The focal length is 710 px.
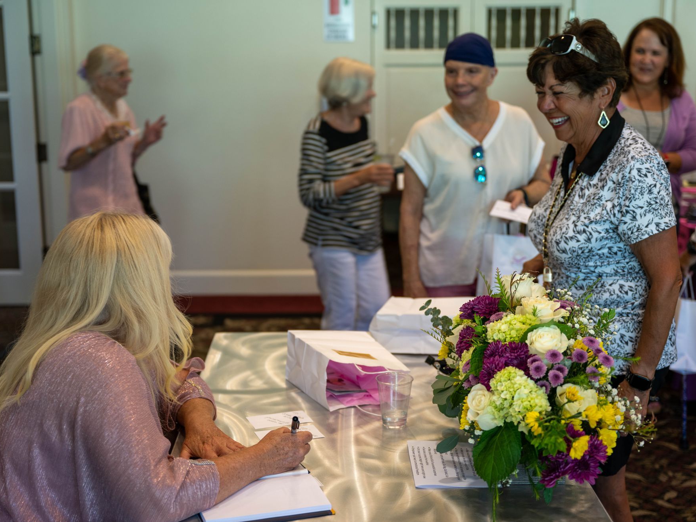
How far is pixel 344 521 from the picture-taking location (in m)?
1.21

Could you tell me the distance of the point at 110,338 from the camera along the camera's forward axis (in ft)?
4.19

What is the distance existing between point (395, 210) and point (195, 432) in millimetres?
3928

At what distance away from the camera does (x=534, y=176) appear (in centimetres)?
275

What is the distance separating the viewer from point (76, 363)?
3.94 feet

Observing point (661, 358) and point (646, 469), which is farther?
point (646, 469)

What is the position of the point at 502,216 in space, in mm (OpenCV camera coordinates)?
(555, -161, 2535)

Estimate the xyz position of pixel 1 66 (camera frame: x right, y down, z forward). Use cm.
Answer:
(-240, -135, 497)

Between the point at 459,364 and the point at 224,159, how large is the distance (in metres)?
4.13

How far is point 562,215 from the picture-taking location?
178 cm

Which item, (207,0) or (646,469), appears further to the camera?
(207,0)

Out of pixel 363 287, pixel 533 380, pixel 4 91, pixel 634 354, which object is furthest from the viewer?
pixel 4 91

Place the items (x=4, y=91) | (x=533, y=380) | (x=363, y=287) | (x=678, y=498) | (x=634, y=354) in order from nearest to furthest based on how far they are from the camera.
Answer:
(x=533, y=380)
(x=634, y=354)
(x=678, y=498)
(x=363, y=287)
(x=4, y=91)

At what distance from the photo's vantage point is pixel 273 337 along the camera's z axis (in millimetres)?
2256

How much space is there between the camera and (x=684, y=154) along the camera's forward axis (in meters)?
3.30

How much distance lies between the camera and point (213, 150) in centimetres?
523

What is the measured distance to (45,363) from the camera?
1.21 m

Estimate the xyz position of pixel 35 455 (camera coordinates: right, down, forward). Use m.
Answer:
(-0.53, 0.33, 1.22)

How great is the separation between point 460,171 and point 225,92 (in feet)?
9.81

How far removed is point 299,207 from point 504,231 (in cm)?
281

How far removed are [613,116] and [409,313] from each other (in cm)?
76

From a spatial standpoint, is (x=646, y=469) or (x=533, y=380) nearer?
(x=533, y=380)

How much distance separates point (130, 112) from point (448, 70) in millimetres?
2338
